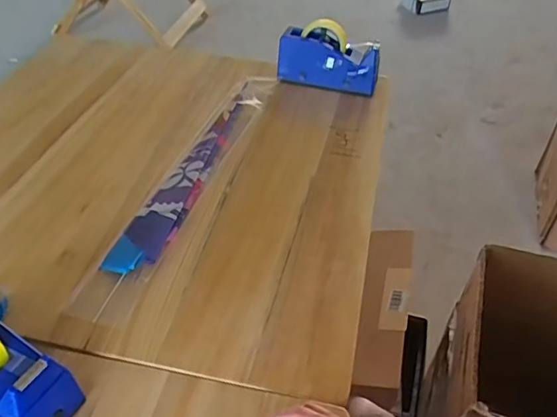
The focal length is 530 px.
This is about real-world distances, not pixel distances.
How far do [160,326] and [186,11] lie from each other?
2.313 meters

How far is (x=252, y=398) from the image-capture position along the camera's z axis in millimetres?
590

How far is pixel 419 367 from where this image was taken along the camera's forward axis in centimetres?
115.6

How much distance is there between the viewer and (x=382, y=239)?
3.452ft

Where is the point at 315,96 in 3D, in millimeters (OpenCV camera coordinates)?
(78, -235, 1098)

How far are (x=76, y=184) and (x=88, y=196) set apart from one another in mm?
33

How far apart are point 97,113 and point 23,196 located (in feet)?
0.904

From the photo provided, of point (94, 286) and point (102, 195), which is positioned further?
point (102, 195)

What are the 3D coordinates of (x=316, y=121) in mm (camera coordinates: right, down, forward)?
(75, -172, 1034)

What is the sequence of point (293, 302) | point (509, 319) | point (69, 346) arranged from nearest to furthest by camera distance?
point (69, 346) → point (293, 302) → point (509, 319)

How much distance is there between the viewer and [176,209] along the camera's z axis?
78.3 centimetres

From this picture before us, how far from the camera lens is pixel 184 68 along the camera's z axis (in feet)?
3.585

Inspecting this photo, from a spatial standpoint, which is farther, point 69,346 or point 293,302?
point 293,302

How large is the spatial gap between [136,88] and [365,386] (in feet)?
2.294

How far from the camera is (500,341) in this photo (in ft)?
3.154

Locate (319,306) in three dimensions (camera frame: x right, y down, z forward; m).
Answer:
(0.053, 0.128, 0.686)

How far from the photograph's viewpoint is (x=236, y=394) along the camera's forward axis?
0.594 meters

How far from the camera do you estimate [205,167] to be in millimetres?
872

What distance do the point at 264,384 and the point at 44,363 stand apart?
0.236 metres

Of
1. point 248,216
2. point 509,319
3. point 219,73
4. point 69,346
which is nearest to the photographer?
point 69,346

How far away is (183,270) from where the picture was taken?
28.46 inches

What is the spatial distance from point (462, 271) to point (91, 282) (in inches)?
50.53

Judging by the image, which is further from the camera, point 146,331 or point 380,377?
point 380,377
